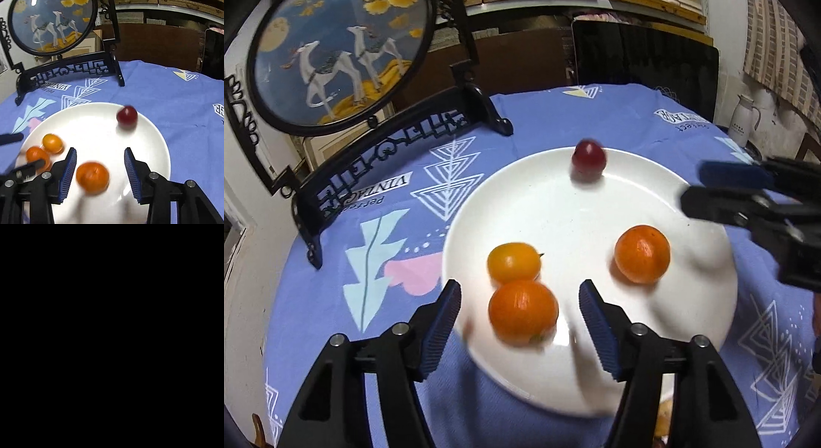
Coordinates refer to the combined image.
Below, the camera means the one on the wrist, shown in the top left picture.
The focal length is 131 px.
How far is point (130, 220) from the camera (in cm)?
12.5
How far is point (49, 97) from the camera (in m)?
0.40
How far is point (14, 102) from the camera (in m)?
0.43
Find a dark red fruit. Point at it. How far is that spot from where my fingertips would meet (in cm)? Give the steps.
Where the fingertips would meet: pixel (102, 153), depth ≈ 12.9 cm
Dark red fruit: pixel (127, 116), depth ≈ 22.4 cm
Ahead = object depth - fingertip depth = 22.4 - 12.9 = 9.5 cm
Right of the fingertips ≈ 4.5 cm
Down from the fingertips ≈ -3.9 cm
Total distance = √(ahead² + right² + down²) = √(9.5² + 4.5² + (-3.9)²) = 11.2 cm
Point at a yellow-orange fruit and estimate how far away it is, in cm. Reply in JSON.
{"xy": [52, 143], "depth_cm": 21.2}
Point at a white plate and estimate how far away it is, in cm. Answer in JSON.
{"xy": [95, 126], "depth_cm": 26.4}
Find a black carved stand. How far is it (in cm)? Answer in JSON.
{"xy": [66, 73], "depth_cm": 42.8}
